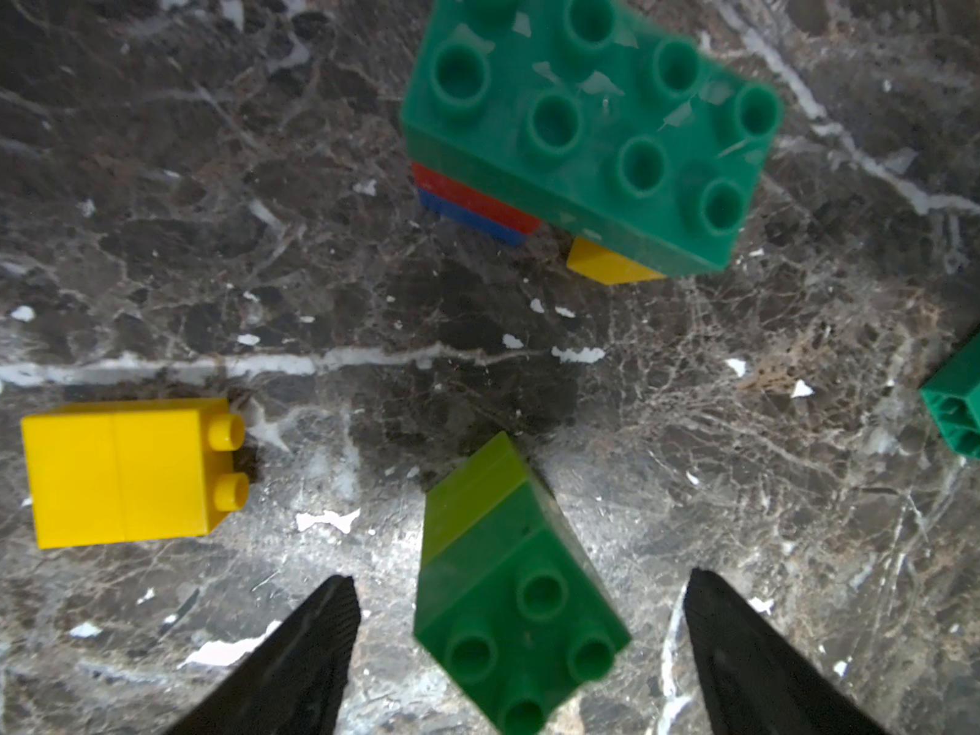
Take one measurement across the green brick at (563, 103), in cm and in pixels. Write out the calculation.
Physical span ≈ 6.2 cm
Endpoints: (423, 40), (754, 189)
Span in the image = √((754 − 423)² + (189 − 40)²) = 363 px
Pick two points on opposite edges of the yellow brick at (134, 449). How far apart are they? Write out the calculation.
Physical span ≈ 3.3 cm
Endpoints: (130, 401), (142, 539)
Span in the image = √((142 − 130)² + (539 − 401)²) = 139 px
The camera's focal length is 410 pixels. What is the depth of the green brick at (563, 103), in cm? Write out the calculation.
Distance = focal length × physical span / span in the image = 410 × 6.2 / 363 = 7.0 cm
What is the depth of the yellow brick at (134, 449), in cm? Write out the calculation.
Distance = focal length × physical span / span in the image = 410 × 3.3 / 139 = 9.7 cm
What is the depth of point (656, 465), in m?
0.144
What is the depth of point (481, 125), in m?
0.068
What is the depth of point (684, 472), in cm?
14.6
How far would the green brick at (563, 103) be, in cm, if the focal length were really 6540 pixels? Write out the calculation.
Distance = focal length × physical span / span in the image = 6540 × 6.2 / 363 = 111.7 cm
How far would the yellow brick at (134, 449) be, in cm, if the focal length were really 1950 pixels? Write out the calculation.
Distance = focal length × physical span / span in the image = 1950 × 3.3 / 139 = 46.3 cm
